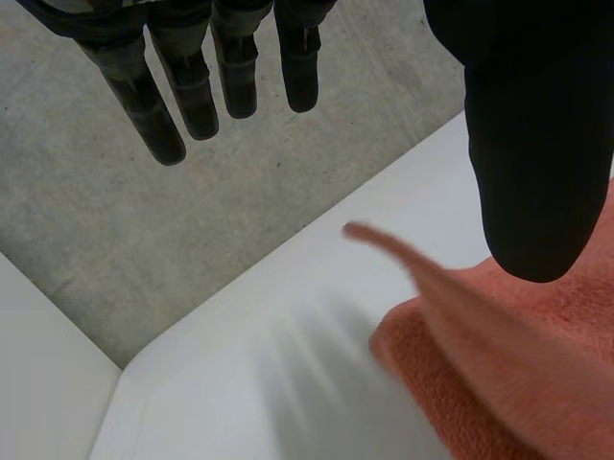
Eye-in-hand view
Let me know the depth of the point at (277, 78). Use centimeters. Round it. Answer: 53 cm
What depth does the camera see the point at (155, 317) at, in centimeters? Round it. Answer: 55 cm
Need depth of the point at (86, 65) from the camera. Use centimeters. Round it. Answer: 47 cm
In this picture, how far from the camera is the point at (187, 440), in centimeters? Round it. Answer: 29 cm
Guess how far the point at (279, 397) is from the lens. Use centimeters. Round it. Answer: 27 cm
